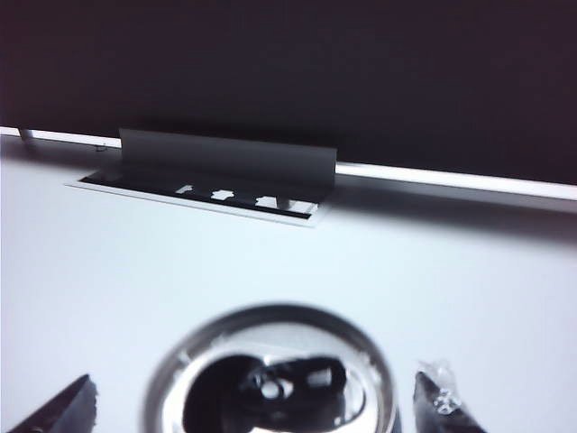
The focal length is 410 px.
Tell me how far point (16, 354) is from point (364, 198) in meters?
0.374

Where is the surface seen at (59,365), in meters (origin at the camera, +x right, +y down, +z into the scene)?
(-0.164, 0.106, 0.289)

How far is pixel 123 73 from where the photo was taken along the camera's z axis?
622 millimetres

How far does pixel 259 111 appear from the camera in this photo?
0.552 m

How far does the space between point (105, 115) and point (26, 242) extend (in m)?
0.299

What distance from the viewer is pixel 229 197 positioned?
52.3cm

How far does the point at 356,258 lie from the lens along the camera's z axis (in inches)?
15.21

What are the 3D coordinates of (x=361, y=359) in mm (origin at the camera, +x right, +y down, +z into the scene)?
(45, 97, 277)

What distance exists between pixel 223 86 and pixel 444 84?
0.929ft

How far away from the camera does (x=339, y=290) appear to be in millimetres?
345

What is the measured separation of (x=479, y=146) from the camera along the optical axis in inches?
18.08

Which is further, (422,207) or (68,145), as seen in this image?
(68,145)

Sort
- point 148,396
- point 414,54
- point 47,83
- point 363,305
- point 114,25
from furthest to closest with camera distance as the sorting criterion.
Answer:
1. point 47,83
2. point 114,25
3. point 414,54
4. point 363,305
5. point 148,396

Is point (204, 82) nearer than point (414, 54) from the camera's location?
No

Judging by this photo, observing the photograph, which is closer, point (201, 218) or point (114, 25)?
point (201, 218)

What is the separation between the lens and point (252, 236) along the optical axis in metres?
0.435

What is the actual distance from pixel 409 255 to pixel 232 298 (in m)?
0.169

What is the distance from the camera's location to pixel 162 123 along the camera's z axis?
0.635 meters

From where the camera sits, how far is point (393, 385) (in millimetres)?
255

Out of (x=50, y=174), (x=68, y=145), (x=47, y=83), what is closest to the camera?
(x=50, y=174)

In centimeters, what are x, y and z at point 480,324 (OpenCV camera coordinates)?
(13.6, 8.0, 30.1)

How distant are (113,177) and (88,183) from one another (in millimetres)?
34

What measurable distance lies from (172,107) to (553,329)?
54.1cm
